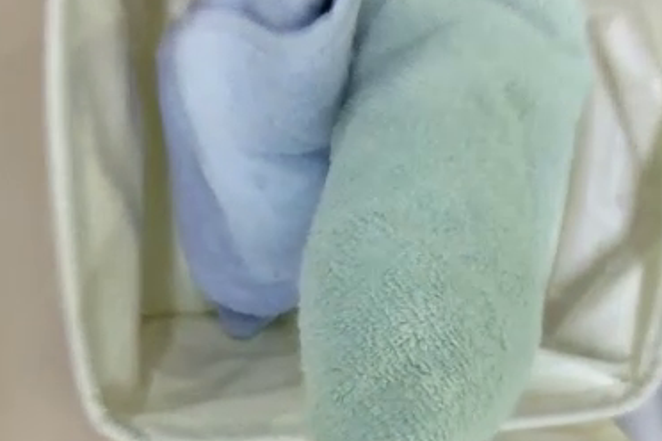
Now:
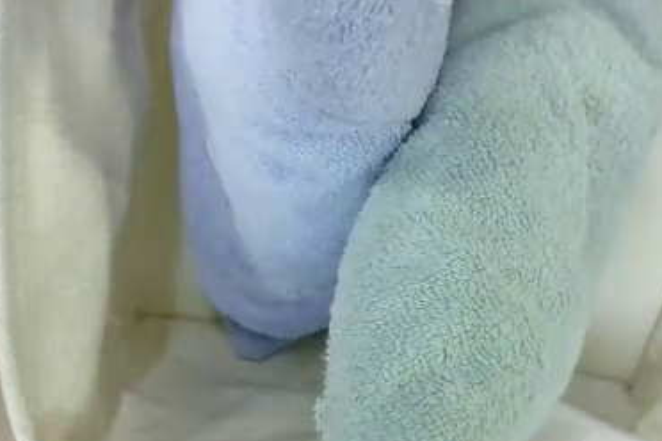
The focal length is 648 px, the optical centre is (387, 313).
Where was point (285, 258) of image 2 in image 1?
[267, 248]
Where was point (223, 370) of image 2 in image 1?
[221, 348]
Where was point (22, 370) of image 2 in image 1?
[90, 350]
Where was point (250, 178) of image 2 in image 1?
[241, 191]
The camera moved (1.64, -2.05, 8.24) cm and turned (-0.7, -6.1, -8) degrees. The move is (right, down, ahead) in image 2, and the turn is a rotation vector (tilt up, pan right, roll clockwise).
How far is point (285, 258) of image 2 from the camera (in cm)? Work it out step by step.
Same point in image 1: (267, 248)
Lens distortion: small
With the camera's turn undone = (267, 248) rotated by (0.7, 6.1, 8) degrees = (347, 230)
Shift in x = 347 - 285 = 62 px
Pixels from centre = 347 - 387 = -40 px
Depth = (focal length × move right - pixels from centre × move ahead) / shift = (648 × 1.64 - (-40) × 8.24) / 62 = (1062.72 - (-329.6)) / 62 = 1392.32 / 62 = 22.5 cm
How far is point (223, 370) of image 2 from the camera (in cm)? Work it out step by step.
Same point in image 1: (221, 348)
Lens distortion: small
With the camera's turn undone = (221, 348) rotated by (0.7, 6.1, 8) degrees = (290, 321)
Shift in x = 290 - 223 = 67 px
Pixels from centre = 290 - 387 = -97 px
Depth = (focal length × move right - pixels from centre × move ahead) / shift = (648 × 1.64 - (-97) × 8.24) / 67 = (1062.72 - (-799.28)) / 67 = 1862 / 67 = 27.8 cm
